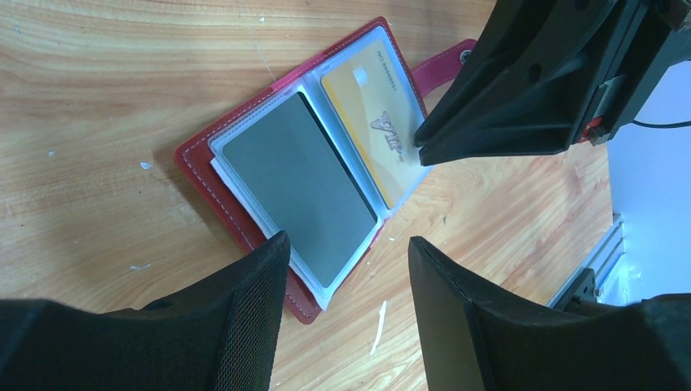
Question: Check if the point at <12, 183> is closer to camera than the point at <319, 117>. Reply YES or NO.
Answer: YES

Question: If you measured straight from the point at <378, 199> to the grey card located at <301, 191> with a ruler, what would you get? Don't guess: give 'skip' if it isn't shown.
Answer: 2.1 inches

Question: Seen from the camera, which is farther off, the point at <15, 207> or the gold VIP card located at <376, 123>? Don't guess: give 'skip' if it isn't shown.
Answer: The gold VIP card located at <376, 123>

